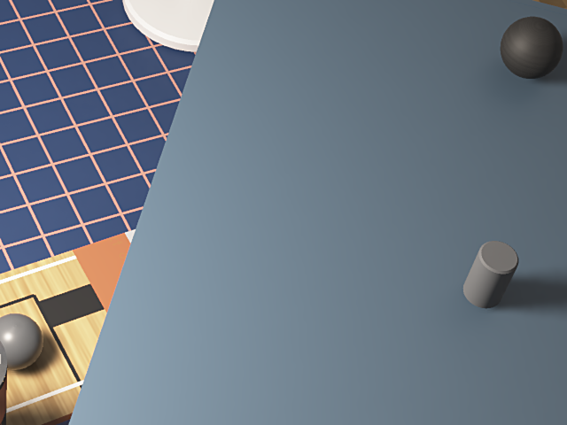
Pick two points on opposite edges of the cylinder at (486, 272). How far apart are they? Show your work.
Physical size ≈ 2.2 cm
Edge pixels: (472, 266), (508, 283)
Apparent size = √((508 − 472)² + (283 − 266)²) = 40 px
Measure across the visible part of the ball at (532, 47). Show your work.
Physical size ≈ 3.9 cm
Edge pixels: (532, 17), (532, 78)
Apparent size = 78 − 17 = 61 px
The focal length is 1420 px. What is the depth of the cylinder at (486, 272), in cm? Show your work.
Depth = focal length × physical size ÷ apparent size = 1420 × 2.2 ÷ 40 = 78.1 cm
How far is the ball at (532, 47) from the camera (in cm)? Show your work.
Depth = focal length × physical size ÷ apparent size = 1420 × 3.9 ÷ 61 = 90.8 cm
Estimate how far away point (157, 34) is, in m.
1.22
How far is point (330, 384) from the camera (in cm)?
75.1
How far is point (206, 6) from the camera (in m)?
1.25
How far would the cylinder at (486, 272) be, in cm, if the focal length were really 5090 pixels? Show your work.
Depth = focal length × physical size ÷ apparent size = 5090 × 2.2 ÷ 40 = 279.9 cm
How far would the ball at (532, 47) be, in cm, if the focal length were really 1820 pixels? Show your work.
Depth = focal length × physical size ÷ apparent size = 1820 × 3.9 ÷ 61 = 116.4 cm
